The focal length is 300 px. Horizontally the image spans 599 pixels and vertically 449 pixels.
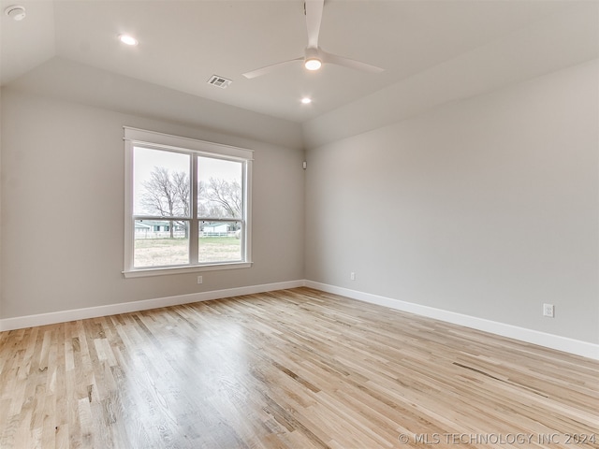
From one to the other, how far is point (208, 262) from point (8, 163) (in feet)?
9.09

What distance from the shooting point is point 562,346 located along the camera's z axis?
2.91m

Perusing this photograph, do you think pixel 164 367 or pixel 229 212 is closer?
pixel 164 367

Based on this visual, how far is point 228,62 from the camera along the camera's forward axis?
331 cm

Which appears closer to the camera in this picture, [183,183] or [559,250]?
[559,250]

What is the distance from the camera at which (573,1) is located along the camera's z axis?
93.9 inches

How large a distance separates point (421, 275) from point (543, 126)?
86.0 inches

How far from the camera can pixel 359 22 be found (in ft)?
8.70

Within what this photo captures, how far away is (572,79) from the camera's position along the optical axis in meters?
2.90

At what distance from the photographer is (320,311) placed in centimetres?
430

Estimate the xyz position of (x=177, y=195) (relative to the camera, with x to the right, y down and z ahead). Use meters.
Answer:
(-1.95, -0.46, 4.71)

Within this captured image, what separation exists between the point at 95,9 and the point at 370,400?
3.79 metres

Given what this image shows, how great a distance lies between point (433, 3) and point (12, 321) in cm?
540

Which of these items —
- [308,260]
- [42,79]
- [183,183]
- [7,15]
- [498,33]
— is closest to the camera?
[7,15]

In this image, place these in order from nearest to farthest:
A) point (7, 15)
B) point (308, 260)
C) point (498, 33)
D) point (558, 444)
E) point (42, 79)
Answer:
point (558, 444)
point (7, 15)
point (498, 33)
point (42, 79)
point (308, 260)

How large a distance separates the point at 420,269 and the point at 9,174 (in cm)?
524

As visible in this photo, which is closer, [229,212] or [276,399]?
[276,399]

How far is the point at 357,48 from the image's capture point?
3.04 metres

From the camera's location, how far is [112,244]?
161 inches

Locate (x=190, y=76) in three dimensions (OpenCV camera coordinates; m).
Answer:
(-1.34, -1.83, 3.63)

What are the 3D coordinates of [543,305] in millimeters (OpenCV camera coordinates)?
(2525, 838, 3059)

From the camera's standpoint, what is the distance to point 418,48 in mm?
3029

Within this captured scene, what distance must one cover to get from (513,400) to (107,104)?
5.29m
